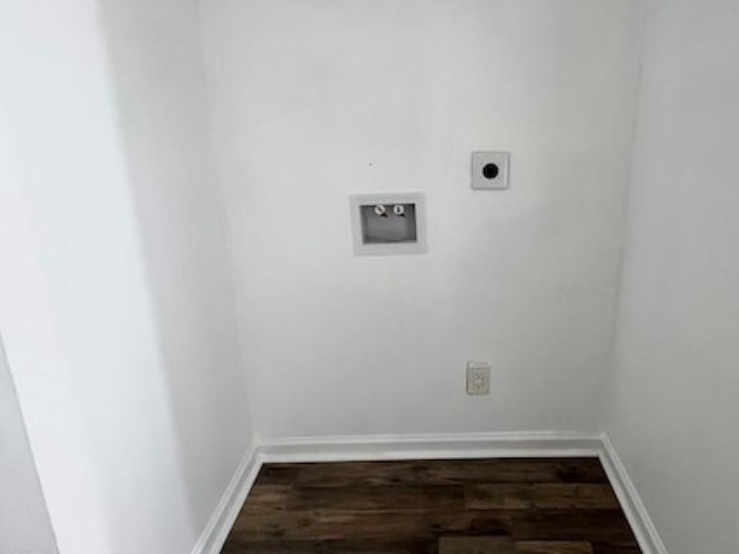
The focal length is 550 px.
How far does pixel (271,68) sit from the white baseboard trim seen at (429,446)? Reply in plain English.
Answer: The direct distance between the white baseboard trim seen at (429,446) and pixel (271,68) works out to 1.31 m.
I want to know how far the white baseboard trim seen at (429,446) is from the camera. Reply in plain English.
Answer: The white baseboard trim seen at (429,446) has a depth from the camera of 1.87 m.
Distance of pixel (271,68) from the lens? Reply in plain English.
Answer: The range from the camera to pixel (271,68) is 1.56 m.
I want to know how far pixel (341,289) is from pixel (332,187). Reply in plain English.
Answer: Between pixel (341,289) and pixel (332,187), the distance is 0.32 m.
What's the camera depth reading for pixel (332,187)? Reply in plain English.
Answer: Pixel (332,187) is at a depth of 1.64 m.
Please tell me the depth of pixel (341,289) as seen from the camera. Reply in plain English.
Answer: The camera is separated from pixel (341,289) by 1.72 m.
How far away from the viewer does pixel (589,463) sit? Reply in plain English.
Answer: The estimated depth of pixel (589,463) from the camera is 1.84 m.
